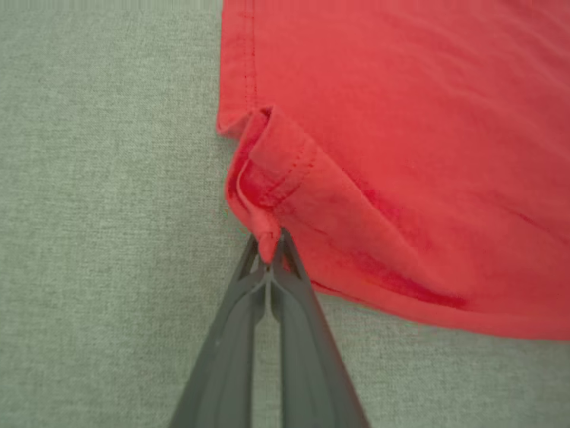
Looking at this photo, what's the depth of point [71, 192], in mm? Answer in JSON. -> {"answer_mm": 115}
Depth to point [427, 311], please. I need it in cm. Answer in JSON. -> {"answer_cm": 12.0}
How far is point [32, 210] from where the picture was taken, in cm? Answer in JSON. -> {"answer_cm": 11.1}
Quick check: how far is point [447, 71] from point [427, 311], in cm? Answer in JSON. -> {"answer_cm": 12.5}
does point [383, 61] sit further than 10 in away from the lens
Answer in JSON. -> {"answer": false}
